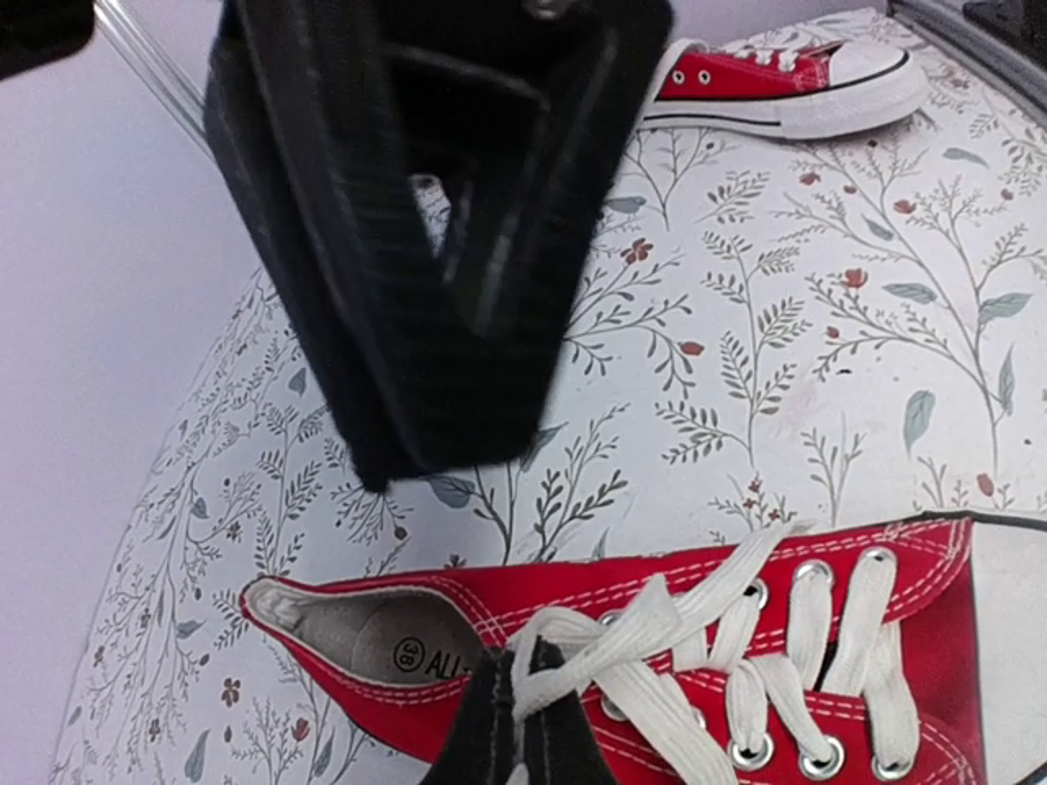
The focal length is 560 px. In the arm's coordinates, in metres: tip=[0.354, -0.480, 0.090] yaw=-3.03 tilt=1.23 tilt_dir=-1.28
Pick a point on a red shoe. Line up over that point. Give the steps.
Red shoe: pixel (838, 671)
Going straight down, the gripper lands at: (646, 715)
Error right in the image ≈ 0.057 m
Error up in the image ≈ -0.005 m (measured in the arm's xy plane; from this camera angle, the point appears above the landing spot)
Image right, in the arm's axes = (cos(yaw), sin(yaw)) = (cos(-3.03), sin(-3.03)) = (-0.994, -0.111)
Image up, in the arm's axes = (-sin(yaw), cos(yaw)) = (0.111, -0.994)
Move = error right × image right + error up × image up = 0.057 × (-0.994, -0.111) + (-0.005) × (0.111, -0.994) = (-0.057, -0.001) m
New position = tip + move = (0.354, -0.480) + (-0.057, -0.001) = (0.297, -0.481) m
Distance to move = √((-0.057)² + (-0.001)²) = 0.057 m
Lined up already (within 0.02 m)? 0.057 ≥ 0.02, so no
